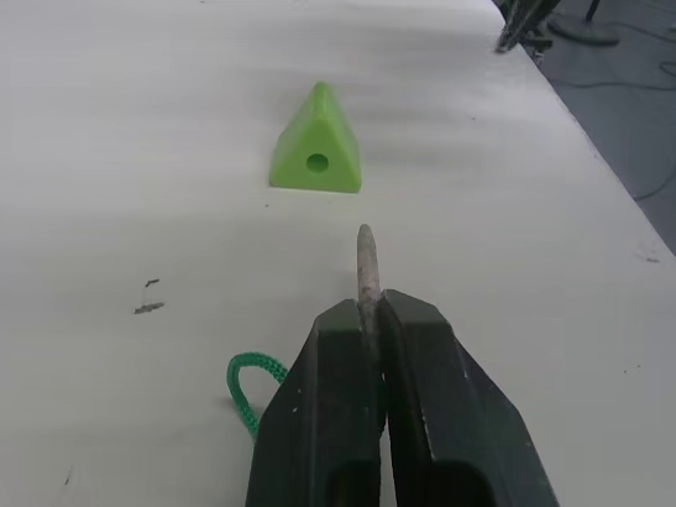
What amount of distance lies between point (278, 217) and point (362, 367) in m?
0.099

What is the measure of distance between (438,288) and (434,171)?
64mm

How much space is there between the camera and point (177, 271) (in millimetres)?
141

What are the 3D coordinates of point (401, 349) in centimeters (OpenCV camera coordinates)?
(1.0, 1.5, 7.5)

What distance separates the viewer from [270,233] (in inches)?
6.18

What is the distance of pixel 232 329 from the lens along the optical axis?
12.7cm

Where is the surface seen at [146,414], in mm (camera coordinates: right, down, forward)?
(-43, 36, 107)

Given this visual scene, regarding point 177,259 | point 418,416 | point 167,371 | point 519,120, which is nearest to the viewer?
point 418,416

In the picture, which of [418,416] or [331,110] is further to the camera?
[331,110]

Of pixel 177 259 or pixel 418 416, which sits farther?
pixel 177 259

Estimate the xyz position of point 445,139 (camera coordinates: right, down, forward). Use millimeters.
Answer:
(46, -49, 211)

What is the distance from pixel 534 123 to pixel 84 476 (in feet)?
0.729

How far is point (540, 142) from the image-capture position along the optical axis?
0.708 ft

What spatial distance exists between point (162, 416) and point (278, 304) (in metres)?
0.042

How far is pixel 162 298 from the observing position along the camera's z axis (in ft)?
0.435

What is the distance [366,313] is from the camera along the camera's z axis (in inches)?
3.81

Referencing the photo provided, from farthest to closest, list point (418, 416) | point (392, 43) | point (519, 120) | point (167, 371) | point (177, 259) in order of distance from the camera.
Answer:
point (392, 43)
point (519, 120)
point (177, 259)
point (167, 371)
point (418, 416)

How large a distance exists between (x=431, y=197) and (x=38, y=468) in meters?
0.142

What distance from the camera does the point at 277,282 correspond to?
5.55 inches

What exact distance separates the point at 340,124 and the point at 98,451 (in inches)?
4.87

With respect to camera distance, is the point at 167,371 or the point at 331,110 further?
the point at 331,110

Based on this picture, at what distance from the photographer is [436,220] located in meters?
0.169

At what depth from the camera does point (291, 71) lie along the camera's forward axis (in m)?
0.251
